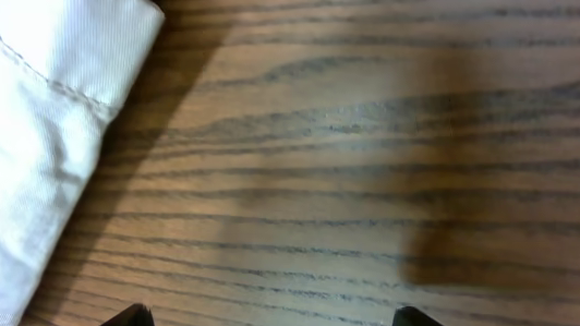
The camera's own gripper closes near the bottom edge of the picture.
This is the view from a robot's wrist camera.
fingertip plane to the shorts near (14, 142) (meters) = 0.041
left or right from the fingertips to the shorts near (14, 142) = left
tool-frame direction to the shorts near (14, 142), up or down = up
